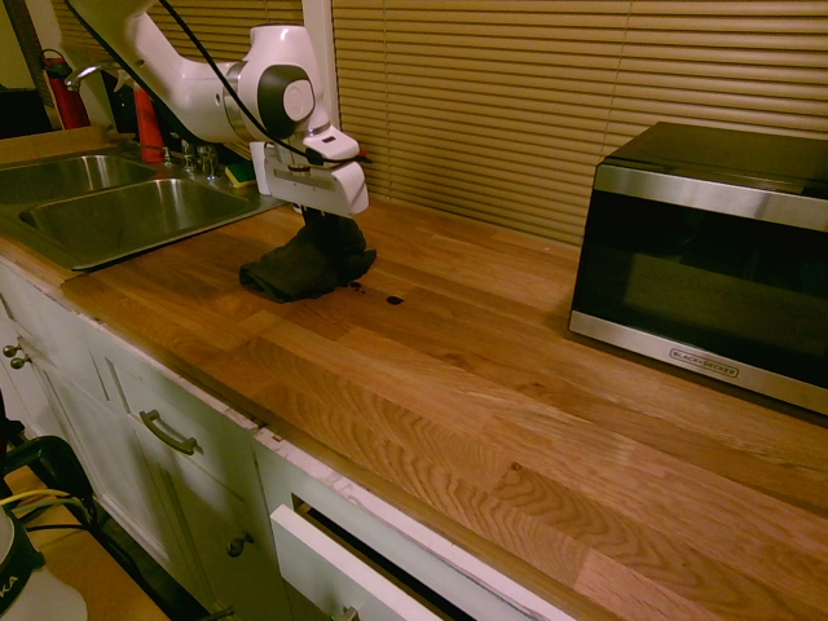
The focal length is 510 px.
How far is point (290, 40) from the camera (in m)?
0.64
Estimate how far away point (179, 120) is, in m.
0.63
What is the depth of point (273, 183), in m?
0.82
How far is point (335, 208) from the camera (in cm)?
75.1
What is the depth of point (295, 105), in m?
0.62
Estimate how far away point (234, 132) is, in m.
0.63
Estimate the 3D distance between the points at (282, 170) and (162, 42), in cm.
24.5
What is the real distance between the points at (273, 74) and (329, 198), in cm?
19.5
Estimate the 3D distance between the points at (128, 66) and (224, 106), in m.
0.10
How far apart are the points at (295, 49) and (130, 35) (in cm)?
19.3
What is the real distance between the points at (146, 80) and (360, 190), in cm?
28.5
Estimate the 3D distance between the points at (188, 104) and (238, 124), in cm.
6.6
